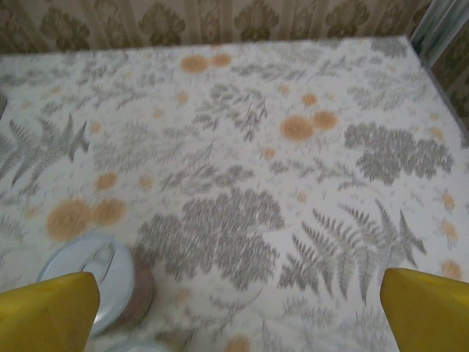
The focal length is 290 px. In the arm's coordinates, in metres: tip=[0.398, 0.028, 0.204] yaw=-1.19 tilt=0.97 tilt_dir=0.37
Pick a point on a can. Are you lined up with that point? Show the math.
Can: pixel (124, 279)
Spot straight below the gripper: (237, 322)
Gap right in the image ~ -0.085 m
Gap up in the image ~ 0.027 m
Image right, in the arm's axes = (cos(yaw), sin(yaw)) = (cos(-1.19), sin(-1.19)) = (0.372, -0.928)
Image up, in the arm's axes = (-sin(yaw), cos(yaw)) = (0.928, 0.372)
Move = gap right * image right + gap up * image up = -0.085 * (0.372, -0.928) + 0.027 * (0.928, 0.372) = (-0.007, 0.089) m
New position = tip + move = (0.398, 0.028) + (-0.007, 0.089) = (0.391, 0.117) m
Length of the move = sqrt((-0.007)**2 + 0.089**2) = 0.089 m
Lined up (within 0.02 m)? 0.089 >= 0.02, so no
